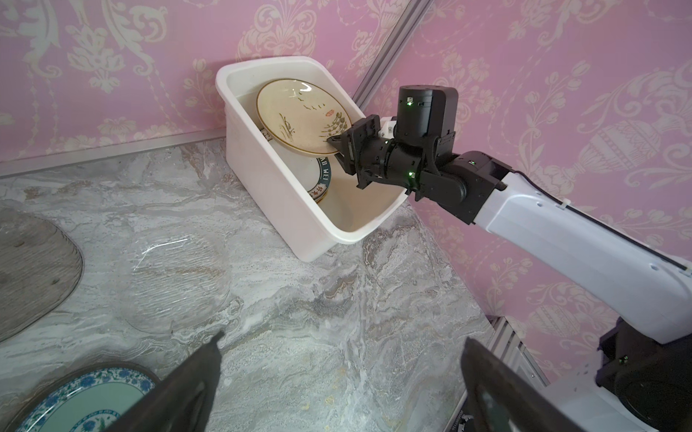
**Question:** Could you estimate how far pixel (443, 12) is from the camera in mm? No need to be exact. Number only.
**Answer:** 561

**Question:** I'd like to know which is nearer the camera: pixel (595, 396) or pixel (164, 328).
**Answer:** pixel (595, 396)

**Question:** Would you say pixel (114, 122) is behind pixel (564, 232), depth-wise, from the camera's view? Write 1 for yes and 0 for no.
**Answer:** 1

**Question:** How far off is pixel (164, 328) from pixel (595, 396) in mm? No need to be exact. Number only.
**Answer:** 530

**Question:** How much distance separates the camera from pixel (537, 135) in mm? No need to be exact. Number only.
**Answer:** 522

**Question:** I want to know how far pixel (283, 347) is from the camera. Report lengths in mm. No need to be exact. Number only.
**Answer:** 418

